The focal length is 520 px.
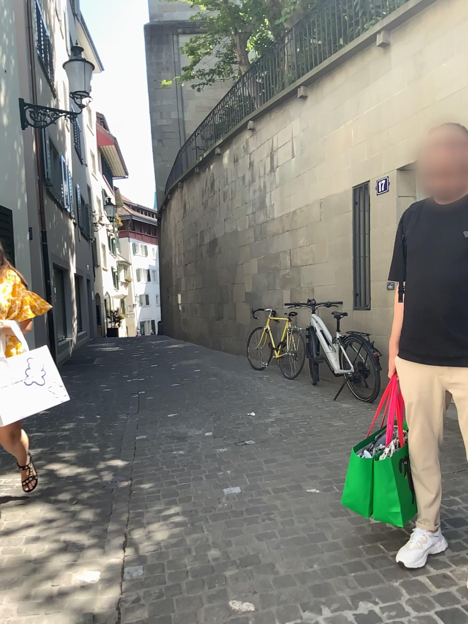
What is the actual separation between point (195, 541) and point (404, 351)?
145 centimetres

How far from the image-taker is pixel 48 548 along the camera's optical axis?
8.84 feet

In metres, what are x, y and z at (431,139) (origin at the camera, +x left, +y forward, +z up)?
(-0.77, 2.05, 0.67)

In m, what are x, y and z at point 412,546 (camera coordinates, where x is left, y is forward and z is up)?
(-0.76, 2.24, -1.01)

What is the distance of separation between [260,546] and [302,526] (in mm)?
288

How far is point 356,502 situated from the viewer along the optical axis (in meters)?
2.38

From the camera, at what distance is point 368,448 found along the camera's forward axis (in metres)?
2.41

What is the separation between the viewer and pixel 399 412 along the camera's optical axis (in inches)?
94.7

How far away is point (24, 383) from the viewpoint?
2.97 metres

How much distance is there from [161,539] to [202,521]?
267 mm

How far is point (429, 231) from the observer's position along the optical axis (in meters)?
2.12

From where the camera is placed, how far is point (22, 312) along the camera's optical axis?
3.12 meters

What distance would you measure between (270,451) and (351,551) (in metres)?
1.63

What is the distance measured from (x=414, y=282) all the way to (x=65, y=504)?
251 centimetres

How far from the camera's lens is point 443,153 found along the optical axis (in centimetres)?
201

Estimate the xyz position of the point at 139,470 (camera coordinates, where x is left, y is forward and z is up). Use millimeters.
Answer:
(708, 3869, -1182)

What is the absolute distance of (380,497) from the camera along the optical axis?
2320 mm
